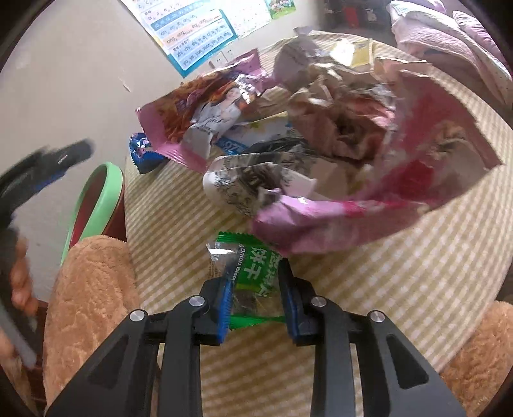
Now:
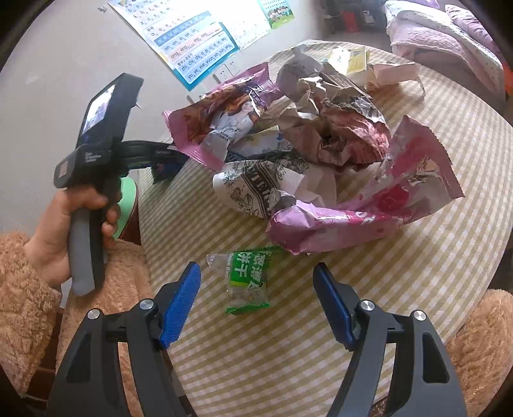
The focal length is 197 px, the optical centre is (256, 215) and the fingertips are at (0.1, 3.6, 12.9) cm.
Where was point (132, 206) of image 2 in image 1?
[118, 197]
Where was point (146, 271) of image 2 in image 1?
[131, 272]
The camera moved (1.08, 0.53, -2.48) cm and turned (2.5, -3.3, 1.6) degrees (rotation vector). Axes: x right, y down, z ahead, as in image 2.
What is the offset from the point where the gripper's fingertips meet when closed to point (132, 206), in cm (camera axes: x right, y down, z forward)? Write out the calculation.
Same point in image 1: (118, 197)
Lens distortion: too large to triangulate
Depth by eye ≈ 28.2 cm
Right of the camera ≈ -20.8 cm
Down from the camera ≈ -1.6 cm
From the fingertips = (right, down, depth) − fingertips = (-20.8, -1.6, 28.2) − (0.1, 3.6, 12.9) = (-20.9, -5.2, 15.3) cm
Would closing now pinch that exact spot? no
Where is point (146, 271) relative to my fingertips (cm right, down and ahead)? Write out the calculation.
Same point in image 1: (131, 272)
Lens distortion: too large to triangulate
Depth by eye ≈ 20.4 cm
Right of the camera ≈ -13.3 cm
Down from the camera ≈ 6.7 cm
From the fingertips = (right, down, depth) − fingertips = (-13.3, 6.7, 20.4) − (0.1, 3.6, 12.9) = (-13.4, 3.1, 7.5) cm
Would closing now pinch that exact spot? no
